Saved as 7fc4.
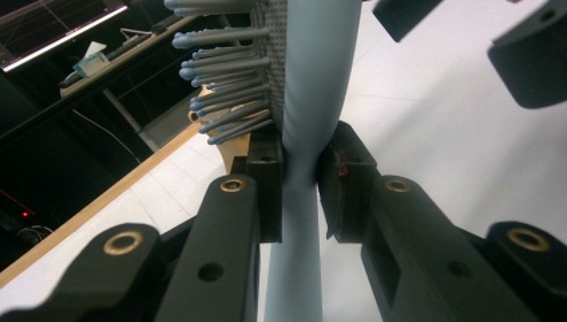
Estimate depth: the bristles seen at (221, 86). ~0.110 meters.
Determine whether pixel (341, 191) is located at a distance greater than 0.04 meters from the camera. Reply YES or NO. YES.
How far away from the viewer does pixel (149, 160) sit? ~0.466 meters.
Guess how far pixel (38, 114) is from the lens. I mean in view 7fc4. ~0.905 meters.
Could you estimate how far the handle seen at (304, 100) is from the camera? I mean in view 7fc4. ~0.085 meters.
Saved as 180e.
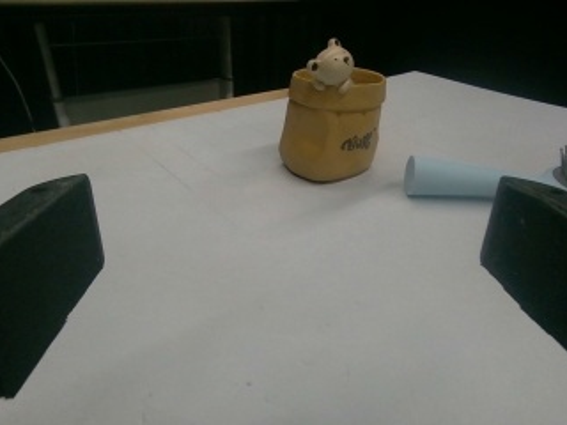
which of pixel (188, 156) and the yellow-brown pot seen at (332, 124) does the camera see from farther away Pixel (188, 156).
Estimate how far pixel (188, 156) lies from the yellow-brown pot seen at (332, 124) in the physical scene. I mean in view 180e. ~0.138 meters.
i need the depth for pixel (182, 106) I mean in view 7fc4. ~1.677 meters.
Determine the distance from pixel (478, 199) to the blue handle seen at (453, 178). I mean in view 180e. ~0.036 meters.
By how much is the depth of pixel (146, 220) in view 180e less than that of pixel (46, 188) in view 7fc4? 1.162 meters.
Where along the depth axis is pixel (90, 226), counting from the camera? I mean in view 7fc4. ~0.351 meters.
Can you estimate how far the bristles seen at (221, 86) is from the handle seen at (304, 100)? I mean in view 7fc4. ~0.040 meters.
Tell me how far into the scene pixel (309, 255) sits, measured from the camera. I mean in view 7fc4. ~0.109 meters.
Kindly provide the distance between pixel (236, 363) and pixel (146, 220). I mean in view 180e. ~0.131 meters.
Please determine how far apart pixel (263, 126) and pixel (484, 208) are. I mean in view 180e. ~0.237 meters.
